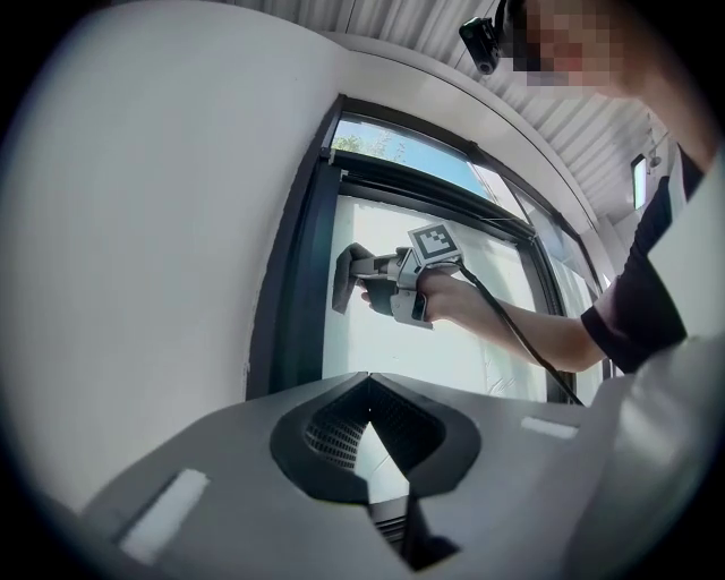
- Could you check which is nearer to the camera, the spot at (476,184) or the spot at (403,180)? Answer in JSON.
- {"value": "spot at (403,180)"}
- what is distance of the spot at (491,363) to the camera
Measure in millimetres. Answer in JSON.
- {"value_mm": 379}
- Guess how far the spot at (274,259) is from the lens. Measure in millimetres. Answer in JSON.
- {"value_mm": 237}
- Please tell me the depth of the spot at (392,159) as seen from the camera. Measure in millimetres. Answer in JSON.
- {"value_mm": 672}
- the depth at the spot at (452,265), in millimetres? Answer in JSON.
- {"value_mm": 239}
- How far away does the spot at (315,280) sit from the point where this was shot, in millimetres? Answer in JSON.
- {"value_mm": 260}
